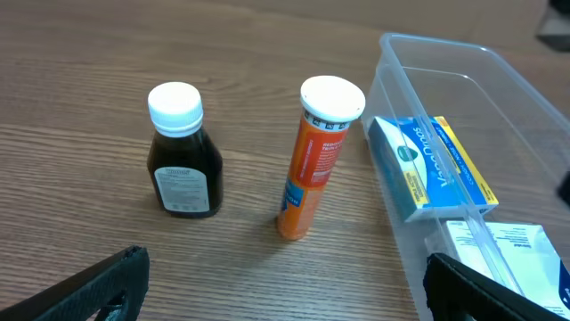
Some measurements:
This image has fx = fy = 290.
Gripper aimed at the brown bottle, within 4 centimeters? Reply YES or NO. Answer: NO
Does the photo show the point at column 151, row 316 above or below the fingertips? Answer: Below
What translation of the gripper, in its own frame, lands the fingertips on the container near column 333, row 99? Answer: Right by 2.4 centimeters, up by 3.6 centimeters, forward by 7.2 centimeters
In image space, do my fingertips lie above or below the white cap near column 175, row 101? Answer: Below
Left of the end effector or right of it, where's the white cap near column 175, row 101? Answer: Left
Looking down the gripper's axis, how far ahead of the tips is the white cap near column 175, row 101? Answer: 9.2 centimeters
